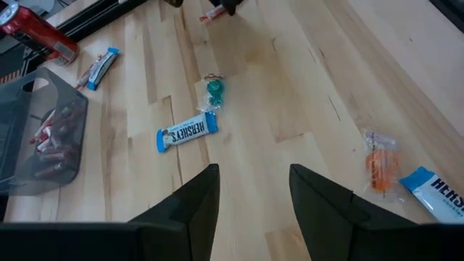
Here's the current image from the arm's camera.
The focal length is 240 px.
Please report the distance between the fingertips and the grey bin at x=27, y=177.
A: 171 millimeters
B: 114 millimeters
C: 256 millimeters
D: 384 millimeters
D
